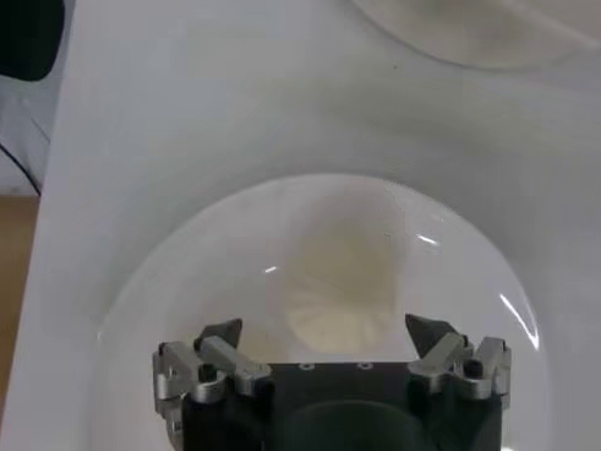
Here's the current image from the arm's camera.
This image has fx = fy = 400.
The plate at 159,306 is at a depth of 252 millimeters.
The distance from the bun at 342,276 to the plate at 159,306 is 121 millimeters.
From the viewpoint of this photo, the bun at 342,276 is 279 millimeters away.
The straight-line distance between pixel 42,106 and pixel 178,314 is 679 millimeters.
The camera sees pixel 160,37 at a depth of 271 millimeters.
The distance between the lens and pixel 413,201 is 268 millimeters.
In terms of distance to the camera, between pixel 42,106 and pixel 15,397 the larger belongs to pixel 42,106.
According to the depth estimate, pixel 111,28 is 267 millimeters from the camera.
